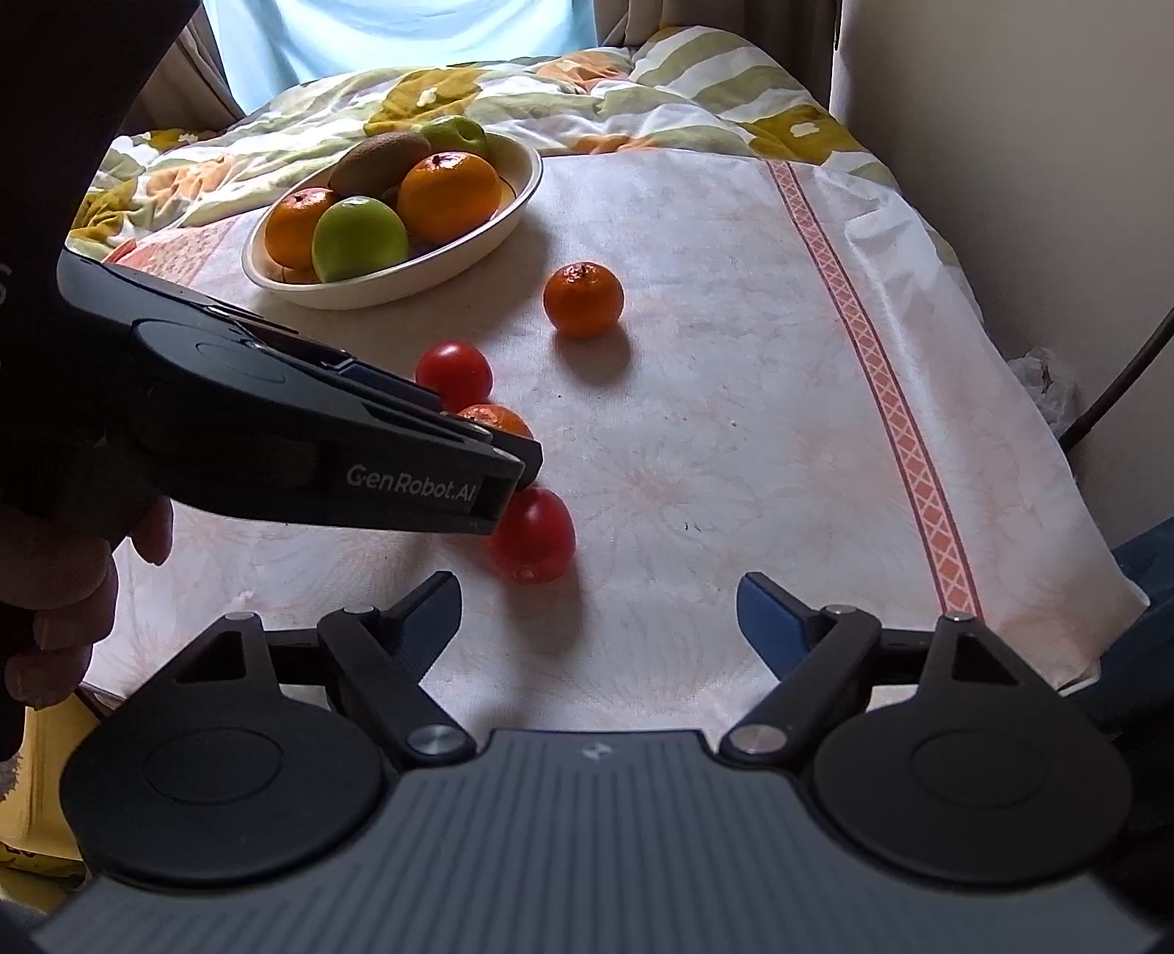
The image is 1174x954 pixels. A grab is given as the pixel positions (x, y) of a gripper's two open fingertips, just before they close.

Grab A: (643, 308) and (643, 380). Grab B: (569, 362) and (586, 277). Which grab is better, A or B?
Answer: B

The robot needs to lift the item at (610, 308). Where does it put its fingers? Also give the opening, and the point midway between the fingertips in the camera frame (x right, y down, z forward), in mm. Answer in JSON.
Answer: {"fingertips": [[508, 324], [660, 311]], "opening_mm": 72, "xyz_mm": [-4, -63, 252]}

